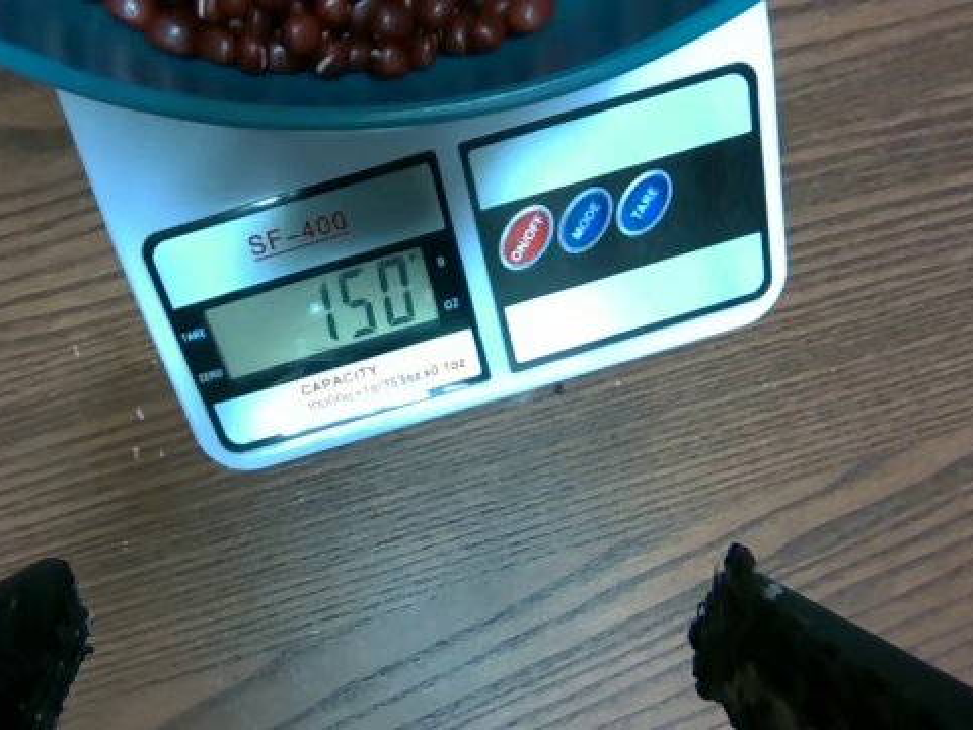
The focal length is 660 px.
**How far into the scene is the display at (359, 303), counting from the camera (centimetres)?**
15.5 centimeters

**How wide do my fingers need to spread to hold the display at (359, 303) (centimetres)?**
1.8 centimeters

**If I drew a straight line from the scale at (392, 272) to the display at (359, 303), how long would it be (centimetres)?**
1.0 centimeters

**How much distance separates the camera from the scale (centimetres)?**
15.3 centimeters

